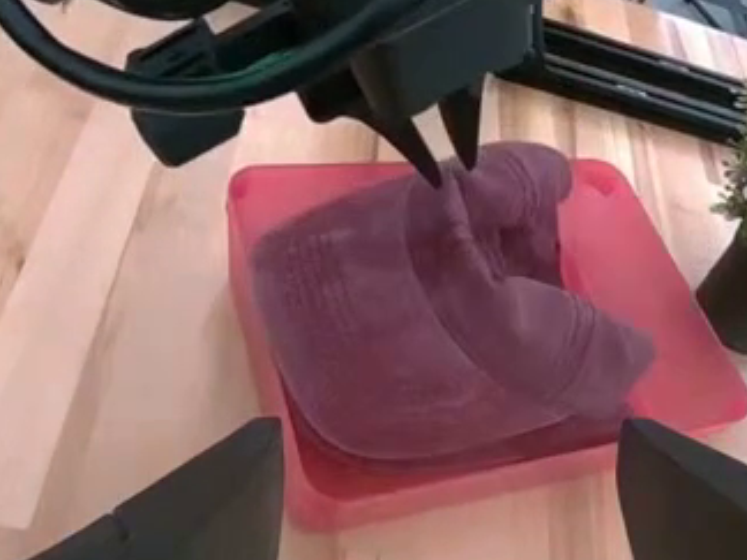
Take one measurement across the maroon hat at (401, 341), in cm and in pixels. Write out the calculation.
Actual span ≈ 13.8 cm
Endpoints: (286, 382), (560, 286)
Span in pixels = √((560 - 286)² + (382 - 286)²) = 290 px
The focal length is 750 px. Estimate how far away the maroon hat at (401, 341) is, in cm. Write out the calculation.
Distance from the camera = focal length · actual span / span in pixels = 750 · 13.8 / 290 = 35.7 cm
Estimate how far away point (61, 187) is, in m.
0.431
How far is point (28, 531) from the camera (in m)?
0.328
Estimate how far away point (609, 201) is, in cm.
47.6
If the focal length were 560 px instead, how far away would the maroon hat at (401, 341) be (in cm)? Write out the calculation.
Distance from the camera = focal length · actual span / span in pixels = 560 · 13.8 / 290 = 26.6 cm
